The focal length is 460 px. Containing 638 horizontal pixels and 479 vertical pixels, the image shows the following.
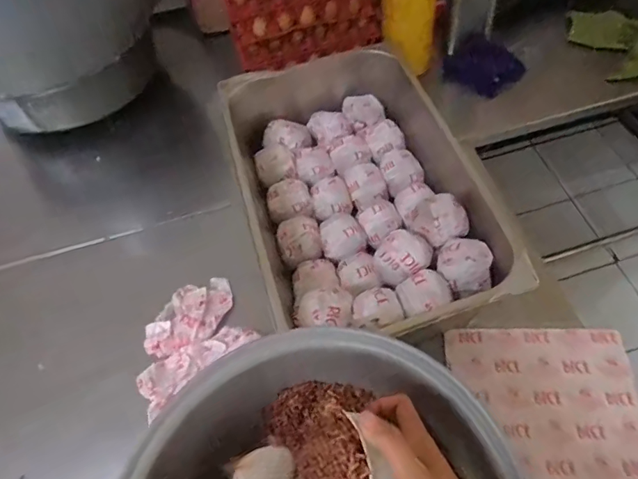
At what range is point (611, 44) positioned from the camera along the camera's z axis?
92.3 cm

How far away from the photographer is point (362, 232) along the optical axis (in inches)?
29.15

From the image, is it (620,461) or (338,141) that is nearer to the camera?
(620,461)

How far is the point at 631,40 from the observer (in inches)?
34.53

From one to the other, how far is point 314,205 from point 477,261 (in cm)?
28.7

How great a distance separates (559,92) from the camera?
3.710 feet

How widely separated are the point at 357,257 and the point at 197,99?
0.714 metres

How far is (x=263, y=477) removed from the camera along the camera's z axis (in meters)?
0.342

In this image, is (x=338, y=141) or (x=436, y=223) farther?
(x=338, y=141)

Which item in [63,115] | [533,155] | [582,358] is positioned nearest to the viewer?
[582,358]

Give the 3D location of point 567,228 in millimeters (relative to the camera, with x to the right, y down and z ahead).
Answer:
(963, -42, 1731)

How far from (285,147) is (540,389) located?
1.840 feet

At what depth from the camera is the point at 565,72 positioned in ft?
3.561

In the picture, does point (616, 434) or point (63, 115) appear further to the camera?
point (63, 115)

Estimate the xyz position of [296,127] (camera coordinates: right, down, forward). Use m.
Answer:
(-0.040, -0.202, 0.841)

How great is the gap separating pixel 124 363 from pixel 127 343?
4.1cm

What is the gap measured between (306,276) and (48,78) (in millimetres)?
791

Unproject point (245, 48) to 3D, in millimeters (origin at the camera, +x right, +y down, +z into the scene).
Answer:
(-144, -377, 930)

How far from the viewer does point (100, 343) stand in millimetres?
838

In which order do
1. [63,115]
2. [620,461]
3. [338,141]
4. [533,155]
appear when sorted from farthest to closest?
[533,155] > [63,115] > [338,141] > [620,461]

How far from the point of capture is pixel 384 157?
0.821 metres

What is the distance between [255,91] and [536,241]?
1.508 meters

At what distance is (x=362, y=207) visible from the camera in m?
0.783
